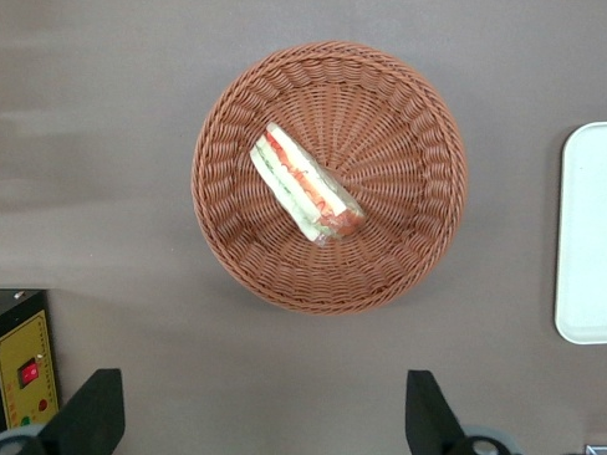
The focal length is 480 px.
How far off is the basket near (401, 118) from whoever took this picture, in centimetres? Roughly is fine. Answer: 54 centimetres
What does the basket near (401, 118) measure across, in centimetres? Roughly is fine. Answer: 29 centimetres
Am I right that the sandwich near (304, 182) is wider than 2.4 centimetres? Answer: yes
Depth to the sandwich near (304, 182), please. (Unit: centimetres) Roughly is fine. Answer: 47 centimetres
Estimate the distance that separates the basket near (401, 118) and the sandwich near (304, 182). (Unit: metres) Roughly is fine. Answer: 0.15 metres
